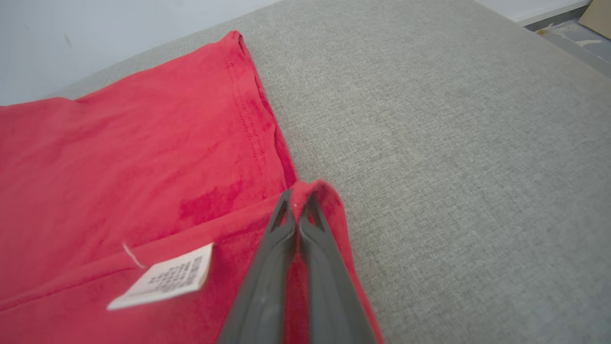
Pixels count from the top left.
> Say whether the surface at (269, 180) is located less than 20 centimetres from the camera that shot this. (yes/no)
Yes
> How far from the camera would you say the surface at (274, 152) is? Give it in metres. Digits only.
0.131
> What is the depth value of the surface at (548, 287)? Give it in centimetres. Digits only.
9.1
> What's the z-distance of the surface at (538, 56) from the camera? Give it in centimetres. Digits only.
16.2
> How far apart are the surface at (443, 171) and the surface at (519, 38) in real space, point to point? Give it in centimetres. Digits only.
15.8
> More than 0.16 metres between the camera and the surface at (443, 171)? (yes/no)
No
